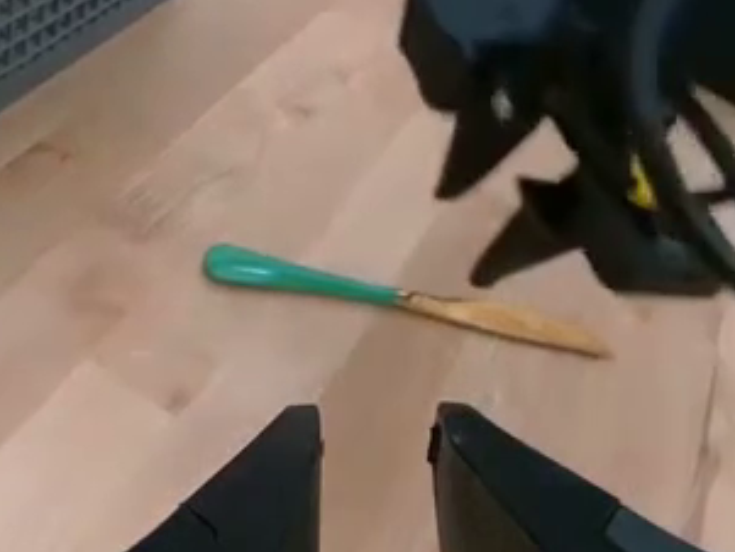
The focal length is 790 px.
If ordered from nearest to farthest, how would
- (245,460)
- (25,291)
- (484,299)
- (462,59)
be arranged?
1. (245,460)
2. (462,59)
3. (25,291)
4. (484,299)

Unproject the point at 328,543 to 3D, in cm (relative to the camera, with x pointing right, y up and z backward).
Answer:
(-1.6, -10.7, -31.3)

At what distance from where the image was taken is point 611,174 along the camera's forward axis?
266 mm

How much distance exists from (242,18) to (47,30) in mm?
147

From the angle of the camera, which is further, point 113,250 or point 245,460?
point 113,250

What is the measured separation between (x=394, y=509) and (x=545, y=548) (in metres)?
0.28

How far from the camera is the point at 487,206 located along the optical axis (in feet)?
1.58

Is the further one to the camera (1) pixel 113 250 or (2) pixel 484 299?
(2) pixel 484 299

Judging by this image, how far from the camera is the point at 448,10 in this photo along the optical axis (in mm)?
256

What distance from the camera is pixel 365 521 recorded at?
32.5 cm

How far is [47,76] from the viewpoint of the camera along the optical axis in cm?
40.6

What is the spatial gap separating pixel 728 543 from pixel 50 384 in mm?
328

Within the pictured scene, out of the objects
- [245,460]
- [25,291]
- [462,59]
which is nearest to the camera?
[245,460]

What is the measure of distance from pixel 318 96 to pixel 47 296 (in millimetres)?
221

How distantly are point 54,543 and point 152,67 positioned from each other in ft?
0.90

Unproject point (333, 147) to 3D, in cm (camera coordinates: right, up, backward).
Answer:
(-2.1, 7.4, -46.2)

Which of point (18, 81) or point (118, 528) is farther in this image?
point (18, 81)

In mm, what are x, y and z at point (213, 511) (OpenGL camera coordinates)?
(-14, -21, -71)

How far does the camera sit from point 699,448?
16.84 inches

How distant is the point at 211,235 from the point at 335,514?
149 mm

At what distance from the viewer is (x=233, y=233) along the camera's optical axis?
0.39 metres

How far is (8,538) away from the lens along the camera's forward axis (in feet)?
0.88

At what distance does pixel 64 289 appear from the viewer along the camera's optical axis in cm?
33.8
